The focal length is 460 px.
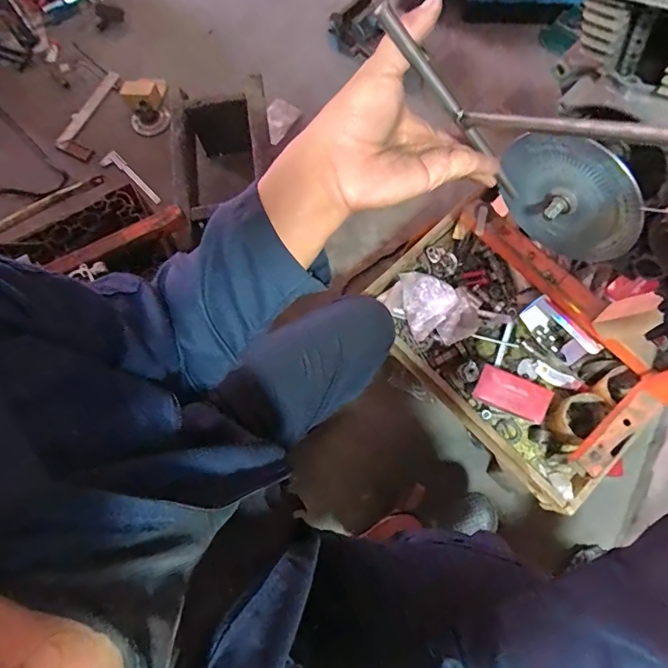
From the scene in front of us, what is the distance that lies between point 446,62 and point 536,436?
1.50 m

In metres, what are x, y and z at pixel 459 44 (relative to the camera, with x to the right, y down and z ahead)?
(0.466, -1.072, 1.702)

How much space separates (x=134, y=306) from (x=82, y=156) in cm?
138.6

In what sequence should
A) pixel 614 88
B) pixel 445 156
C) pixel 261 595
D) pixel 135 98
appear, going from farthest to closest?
pixel 135 98 > pixel 614 88 > pixel 445 156 > pixel 261 595

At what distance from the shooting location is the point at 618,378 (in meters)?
0.83

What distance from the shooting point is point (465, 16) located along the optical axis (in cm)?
162.6

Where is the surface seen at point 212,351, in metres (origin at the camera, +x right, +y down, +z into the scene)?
(-0.104, 0.015, 0.393)

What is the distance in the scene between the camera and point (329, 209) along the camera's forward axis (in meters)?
0.32

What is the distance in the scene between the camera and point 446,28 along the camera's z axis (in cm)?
165.7

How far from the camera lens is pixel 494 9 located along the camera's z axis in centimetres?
159.5

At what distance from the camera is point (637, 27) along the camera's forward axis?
393mm

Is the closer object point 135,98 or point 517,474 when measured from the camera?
point 517,474

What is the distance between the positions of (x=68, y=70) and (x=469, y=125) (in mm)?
1687

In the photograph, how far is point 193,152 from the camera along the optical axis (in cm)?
140.2

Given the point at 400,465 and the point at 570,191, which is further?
the point at 400,465

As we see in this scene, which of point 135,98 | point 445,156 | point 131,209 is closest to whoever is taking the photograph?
point 445,156

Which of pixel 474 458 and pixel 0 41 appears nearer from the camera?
pixel 474 458

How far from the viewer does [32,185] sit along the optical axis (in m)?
1.39

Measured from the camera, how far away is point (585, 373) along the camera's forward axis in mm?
872

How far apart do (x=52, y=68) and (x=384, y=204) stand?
1.75 metres

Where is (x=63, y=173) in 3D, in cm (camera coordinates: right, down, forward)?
(-80.8, -47.9, 137.2)

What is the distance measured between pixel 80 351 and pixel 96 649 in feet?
0.46

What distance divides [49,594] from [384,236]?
122.3cm
